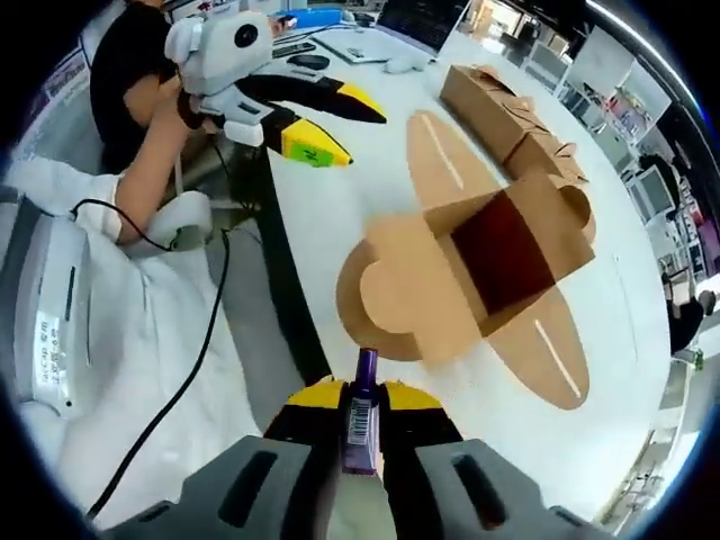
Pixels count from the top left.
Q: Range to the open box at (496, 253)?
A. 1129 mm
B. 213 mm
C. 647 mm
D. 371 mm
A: B. 213 mm
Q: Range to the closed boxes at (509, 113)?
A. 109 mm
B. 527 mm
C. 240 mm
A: C. 240 mm
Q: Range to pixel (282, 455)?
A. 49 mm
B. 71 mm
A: A. 49 mm
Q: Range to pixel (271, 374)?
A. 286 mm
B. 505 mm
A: A. 286 mm
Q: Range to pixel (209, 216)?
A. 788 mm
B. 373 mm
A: B. 373 mm
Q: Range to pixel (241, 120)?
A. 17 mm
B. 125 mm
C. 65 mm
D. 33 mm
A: B. 125 mm
